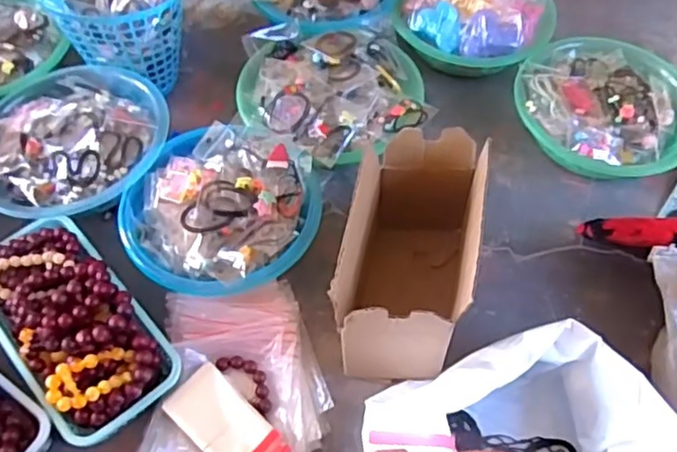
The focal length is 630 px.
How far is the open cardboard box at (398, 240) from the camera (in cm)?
66.1
